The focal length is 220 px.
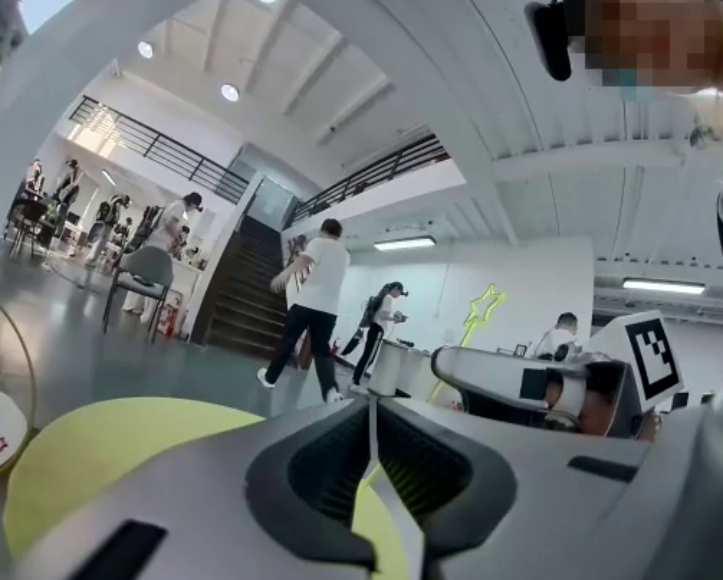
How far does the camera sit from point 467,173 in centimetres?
163.2

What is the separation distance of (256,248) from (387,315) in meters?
3.299

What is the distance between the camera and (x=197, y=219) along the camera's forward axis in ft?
15.020

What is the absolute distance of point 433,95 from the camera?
1156 mm

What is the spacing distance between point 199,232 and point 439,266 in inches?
215.55

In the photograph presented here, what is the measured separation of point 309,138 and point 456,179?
6276 mm

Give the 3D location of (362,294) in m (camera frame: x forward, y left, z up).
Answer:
(4.135, -0.026, -0.082)

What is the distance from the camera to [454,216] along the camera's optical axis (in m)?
2.607

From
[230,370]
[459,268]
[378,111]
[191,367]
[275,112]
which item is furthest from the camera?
[275,112]

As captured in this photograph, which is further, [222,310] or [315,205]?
[315,205]

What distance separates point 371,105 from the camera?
176.33 inches

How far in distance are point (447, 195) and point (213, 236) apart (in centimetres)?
521.9

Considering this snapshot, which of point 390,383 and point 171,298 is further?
point 390,383

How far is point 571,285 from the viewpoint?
177.9 cm

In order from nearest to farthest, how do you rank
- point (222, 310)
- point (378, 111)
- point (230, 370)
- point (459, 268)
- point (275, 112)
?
point (230, 370), point (222, 310), point (459, 268), point (378, 111), point (275, 112)

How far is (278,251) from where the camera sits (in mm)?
4965

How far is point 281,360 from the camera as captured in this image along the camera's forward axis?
172.7 cm

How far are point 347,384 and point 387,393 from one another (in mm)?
534

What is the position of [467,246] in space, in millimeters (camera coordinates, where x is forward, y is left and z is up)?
(2891, -1519, 627)

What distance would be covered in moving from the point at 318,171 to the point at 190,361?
264.89 inches

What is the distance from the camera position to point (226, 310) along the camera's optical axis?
8.225ft

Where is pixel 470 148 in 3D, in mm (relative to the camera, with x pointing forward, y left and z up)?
(1434, -850, 1123)
